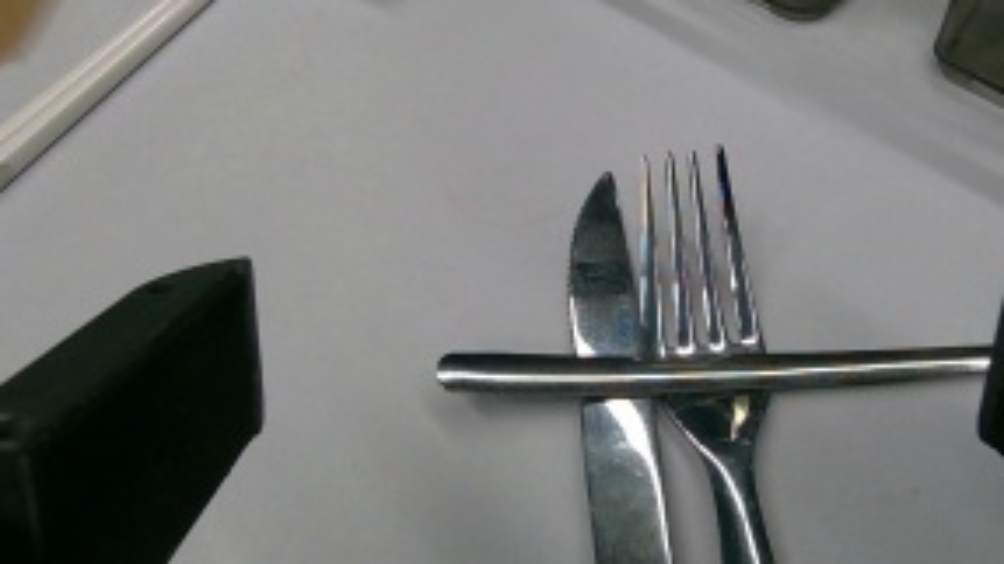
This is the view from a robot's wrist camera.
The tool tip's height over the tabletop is 5 cm.
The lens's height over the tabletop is 14 cm.
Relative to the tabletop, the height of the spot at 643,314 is 0 cm.
